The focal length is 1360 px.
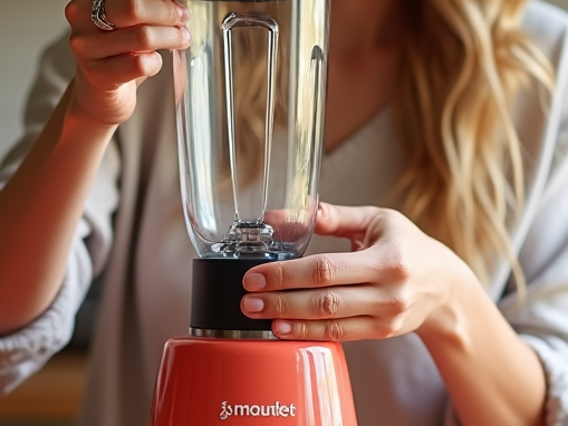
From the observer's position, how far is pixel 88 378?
1.48 m

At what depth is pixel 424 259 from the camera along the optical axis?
1.02 m

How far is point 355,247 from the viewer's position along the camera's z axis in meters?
1.11

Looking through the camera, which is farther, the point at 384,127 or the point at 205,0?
the point at 384,127

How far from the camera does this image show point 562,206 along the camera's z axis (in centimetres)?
142

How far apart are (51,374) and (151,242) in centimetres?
106

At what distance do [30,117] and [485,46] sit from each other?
473mm

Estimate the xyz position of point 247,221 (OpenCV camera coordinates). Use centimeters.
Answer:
(-3, 1, 110)

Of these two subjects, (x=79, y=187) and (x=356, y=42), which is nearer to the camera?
(x=79, y=187)

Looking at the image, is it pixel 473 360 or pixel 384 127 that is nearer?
pixel 473 360

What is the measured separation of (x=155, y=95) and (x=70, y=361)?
1.25 m

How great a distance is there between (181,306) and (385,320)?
0.47 m

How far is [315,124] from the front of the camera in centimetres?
110

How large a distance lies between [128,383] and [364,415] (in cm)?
27

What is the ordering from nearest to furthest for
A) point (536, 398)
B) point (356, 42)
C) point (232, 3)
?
point (232, 3) < point (536, 398) < point (356, 42)

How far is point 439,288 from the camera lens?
1.05 meters

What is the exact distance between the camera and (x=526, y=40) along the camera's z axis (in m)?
1.43

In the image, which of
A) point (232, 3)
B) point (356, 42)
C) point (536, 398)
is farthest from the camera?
point (356, 42)

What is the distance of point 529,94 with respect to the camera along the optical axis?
4.76ft

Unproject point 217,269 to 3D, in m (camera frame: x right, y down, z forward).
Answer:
(-0.05, 0.04, 0.96)

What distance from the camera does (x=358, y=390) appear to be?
1.40 meters

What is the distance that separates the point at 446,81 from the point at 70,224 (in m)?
0.45

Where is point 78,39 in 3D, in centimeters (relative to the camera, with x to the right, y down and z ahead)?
(-15, -13, 99)
